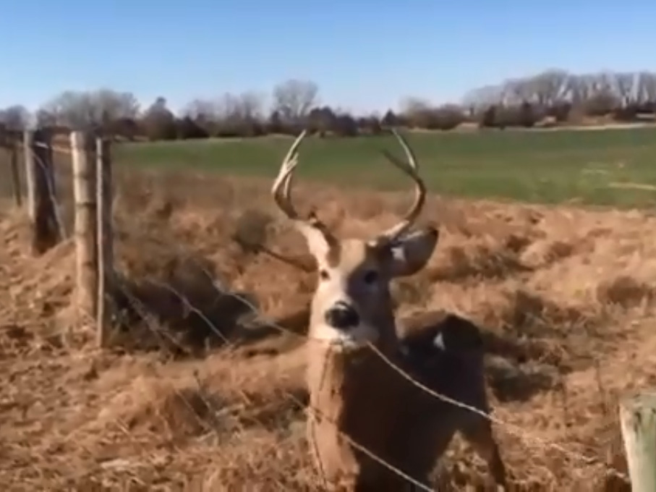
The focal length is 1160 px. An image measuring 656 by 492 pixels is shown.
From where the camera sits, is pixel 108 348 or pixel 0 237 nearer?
pixel 108 348

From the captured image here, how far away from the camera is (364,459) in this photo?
14.8 feet

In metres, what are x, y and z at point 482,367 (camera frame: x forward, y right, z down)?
(5.82, 0.77, 0.61)

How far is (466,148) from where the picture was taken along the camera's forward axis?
4210 cm

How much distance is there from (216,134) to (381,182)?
4866 mm

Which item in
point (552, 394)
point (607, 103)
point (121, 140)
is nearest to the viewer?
point (552, 394)

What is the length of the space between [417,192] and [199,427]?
6.58ft

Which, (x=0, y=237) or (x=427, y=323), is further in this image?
(x=0, y=237)

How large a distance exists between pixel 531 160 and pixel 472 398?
36141 mm

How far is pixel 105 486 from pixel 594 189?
23501 millimetres

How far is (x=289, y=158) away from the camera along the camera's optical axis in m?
5.15

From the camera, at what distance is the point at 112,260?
8114 mm

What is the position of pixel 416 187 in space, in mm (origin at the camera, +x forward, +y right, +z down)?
(5141, 393, -260)

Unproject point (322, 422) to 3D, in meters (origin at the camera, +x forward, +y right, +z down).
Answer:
(4.68, -0.02, 0.71)

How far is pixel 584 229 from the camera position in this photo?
15.9m

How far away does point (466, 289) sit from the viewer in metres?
11.2

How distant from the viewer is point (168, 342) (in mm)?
8199

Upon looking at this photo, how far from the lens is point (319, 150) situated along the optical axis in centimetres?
2783

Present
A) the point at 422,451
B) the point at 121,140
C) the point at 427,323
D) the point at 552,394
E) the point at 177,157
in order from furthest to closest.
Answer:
the point at 177,157
the point at 121,140
the point at 552,394
the point at 427,323
the point at 422,451

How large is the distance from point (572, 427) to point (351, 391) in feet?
6.48

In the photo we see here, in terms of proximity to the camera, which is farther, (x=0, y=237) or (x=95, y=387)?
(x=0, y=237)

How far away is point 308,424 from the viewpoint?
498cm

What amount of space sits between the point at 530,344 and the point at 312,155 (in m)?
21.1
